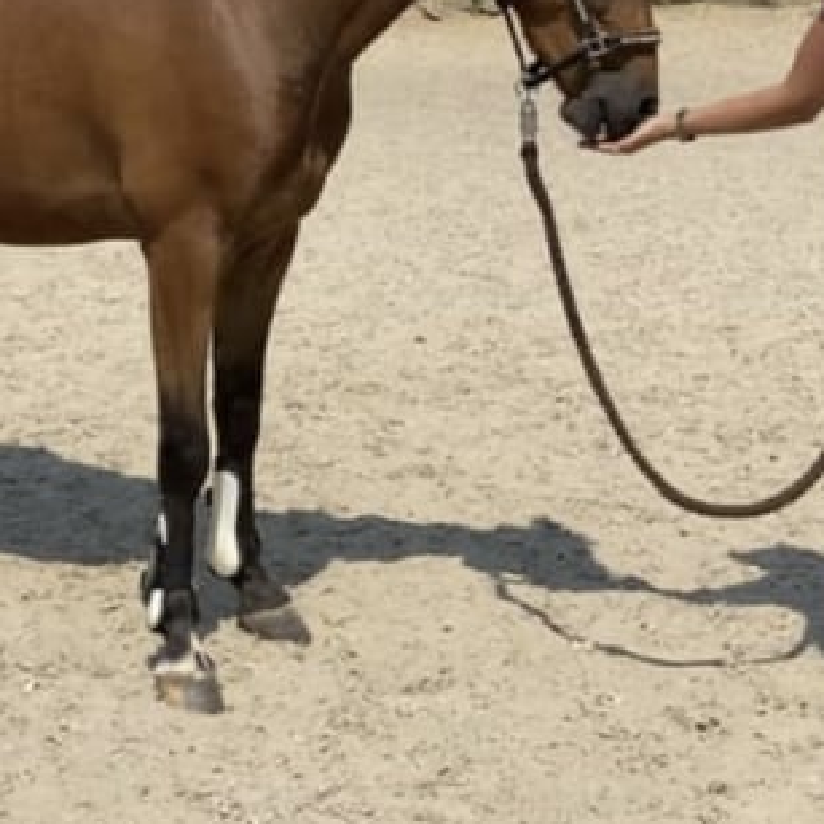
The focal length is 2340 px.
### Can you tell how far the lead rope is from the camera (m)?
4.07

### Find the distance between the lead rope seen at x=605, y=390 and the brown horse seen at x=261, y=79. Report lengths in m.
0.81

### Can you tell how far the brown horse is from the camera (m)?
4.08

